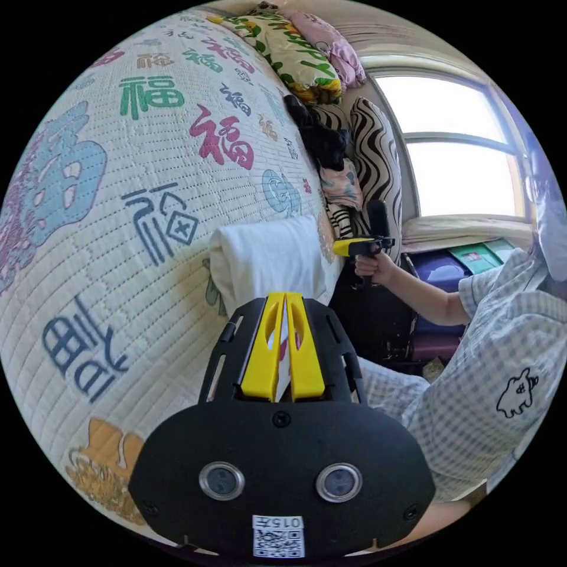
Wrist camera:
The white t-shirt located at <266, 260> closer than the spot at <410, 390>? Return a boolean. True
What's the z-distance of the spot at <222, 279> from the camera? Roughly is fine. Around 18 cm.
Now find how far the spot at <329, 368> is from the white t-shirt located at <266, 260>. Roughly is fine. approx 15 cm
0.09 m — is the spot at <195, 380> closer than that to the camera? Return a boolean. False
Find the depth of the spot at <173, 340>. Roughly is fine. Estimated at 14 cm.
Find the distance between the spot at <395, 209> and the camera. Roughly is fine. 68 cm from the camera.
